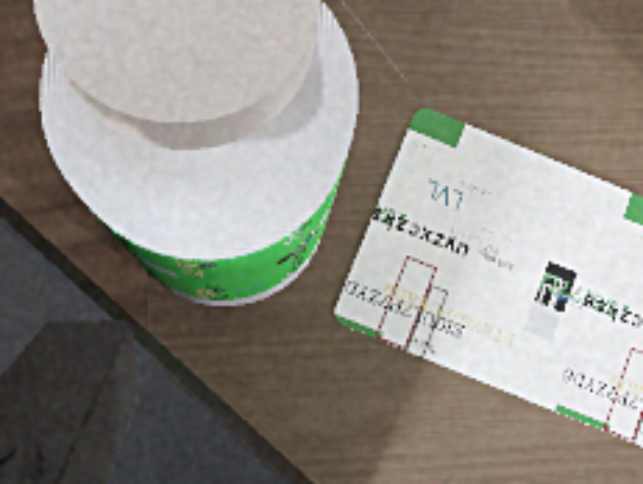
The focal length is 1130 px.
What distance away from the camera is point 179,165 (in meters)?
0.140

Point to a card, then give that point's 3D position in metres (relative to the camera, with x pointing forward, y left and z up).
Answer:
(546, 282), at (0.258, -0.052, -0.009)

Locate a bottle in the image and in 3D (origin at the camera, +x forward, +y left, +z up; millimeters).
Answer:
(193,65), at (120, 13, 19)

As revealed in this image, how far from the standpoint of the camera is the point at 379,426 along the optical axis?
25.2 cm

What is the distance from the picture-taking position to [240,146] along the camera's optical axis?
0.138 m

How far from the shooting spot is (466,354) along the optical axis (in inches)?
10.02

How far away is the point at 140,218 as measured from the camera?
15.5 centimetres
